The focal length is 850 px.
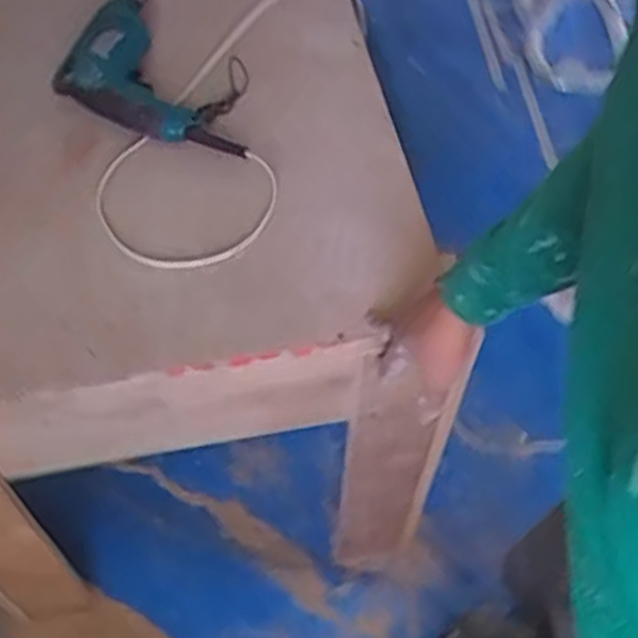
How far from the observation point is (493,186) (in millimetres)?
1908

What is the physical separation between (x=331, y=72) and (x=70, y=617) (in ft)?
3.042

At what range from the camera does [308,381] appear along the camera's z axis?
908 mm

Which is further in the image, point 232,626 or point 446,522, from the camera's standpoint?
point 446,522

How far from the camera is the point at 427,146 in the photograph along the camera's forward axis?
1.824 metres

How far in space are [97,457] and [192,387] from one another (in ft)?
0.588

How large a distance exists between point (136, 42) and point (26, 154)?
21.7 centimetres

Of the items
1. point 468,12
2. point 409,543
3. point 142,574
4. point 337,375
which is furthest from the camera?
point 468,12

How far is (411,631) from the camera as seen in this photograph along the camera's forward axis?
4.541ft

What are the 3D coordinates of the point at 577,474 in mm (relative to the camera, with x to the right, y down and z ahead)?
(115, 69, 384)

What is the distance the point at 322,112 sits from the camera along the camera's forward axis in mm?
984

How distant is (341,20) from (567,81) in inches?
45.22

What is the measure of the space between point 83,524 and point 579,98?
1487 mm

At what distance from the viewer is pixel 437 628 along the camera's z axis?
139.3 centimetres

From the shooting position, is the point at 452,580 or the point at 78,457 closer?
the point at 78,457

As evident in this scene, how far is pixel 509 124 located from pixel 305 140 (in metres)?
1.146

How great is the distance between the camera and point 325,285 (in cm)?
88.5

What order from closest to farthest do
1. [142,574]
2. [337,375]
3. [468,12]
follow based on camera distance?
[337,375] → [142,574] → [468,12]

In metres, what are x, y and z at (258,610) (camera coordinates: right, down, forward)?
(-0.096, 0.462, 1.349)

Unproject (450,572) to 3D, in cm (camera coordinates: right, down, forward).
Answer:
(22.2, 42.8, 144.9)

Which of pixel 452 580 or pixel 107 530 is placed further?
pixel 452 580

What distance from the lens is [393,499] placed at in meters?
1.216

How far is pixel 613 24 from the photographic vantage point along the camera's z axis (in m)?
2.070
